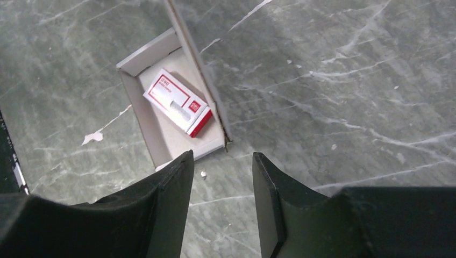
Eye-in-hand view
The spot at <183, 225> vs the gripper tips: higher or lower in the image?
lower
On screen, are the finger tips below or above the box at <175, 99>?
below
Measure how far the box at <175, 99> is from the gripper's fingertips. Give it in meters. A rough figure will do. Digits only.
0.12
